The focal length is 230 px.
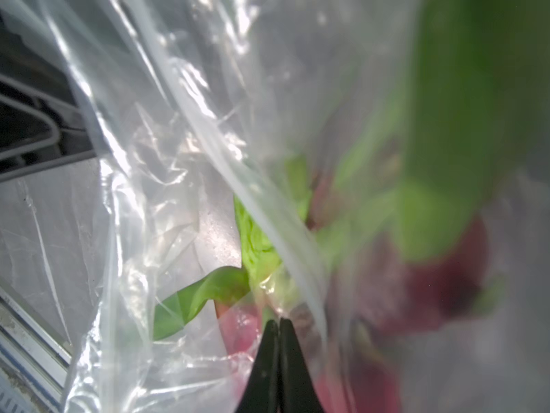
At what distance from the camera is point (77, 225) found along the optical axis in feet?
0.788

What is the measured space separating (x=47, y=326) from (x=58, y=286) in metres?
0.050

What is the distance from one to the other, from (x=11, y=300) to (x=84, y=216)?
0.147 m

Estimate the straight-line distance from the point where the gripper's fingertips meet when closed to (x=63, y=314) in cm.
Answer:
29.4

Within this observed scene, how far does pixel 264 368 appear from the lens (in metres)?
0.070

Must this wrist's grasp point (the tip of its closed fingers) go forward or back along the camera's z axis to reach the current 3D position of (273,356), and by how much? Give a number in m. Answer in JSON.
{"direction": "back", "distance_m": 0.022}

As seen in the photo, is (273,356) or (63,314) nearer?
(273,356)

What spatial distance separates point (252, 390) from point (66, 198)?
28.1cm

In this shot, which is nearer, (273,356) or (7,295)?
(273,356)

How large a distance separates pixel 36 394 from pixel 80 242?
190 mm

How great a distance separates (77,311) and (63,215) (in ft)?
0.330

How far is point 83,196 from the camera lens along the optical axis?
235mm

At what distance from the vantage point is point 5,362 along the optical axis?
0.276 metres

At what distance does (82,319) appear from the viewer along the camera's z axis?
25.5 cm

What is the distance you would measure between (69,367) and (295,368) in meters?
0.304

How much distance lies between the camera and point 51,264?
0.254m

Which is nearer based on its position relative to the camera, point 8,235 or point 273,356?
point 273,356

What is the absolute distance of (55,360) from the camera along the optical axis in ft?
0.875

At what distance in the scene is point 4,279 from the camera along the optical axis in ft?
0.882

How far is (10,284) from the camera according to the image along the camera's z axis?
0.268m

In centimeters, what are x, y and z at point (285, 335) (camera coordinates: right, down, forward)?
(0.4, 4.2, 8.3)

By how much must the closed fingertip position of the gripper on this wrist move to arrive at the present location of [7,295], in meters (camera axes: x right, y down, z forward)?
(-0.314, 0.048, 0.174)

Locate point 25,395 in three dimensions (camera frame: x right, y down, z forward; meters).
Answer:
(-0.298, 0.210, 0.278)

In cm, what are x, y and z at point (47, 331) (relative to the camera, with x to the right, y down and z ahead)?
(-26.1, 13.3, 26.5)
